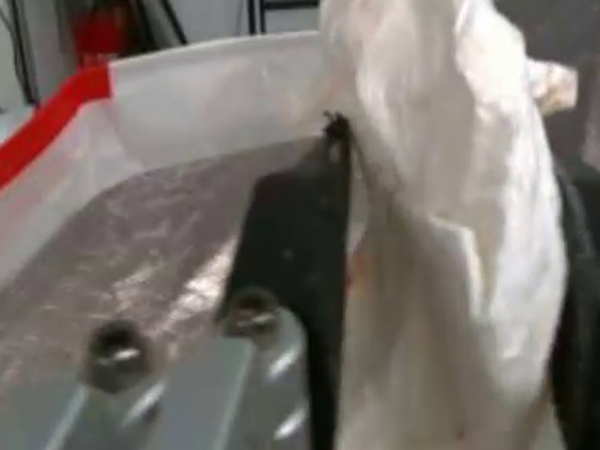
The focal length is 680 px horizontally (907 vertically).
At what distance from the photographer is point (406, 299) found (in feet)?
0.367

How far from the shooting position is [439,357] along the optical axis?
109 mm

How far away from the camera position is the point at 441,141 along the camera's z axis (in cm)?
10.3

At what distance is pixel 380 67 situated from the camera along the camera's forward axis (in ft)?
0.355

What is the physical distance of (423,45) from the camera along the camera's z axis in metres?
0.106

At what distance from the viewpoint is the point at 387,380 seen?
0.388 ft

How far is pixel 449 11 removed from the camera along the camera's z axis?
105 mm
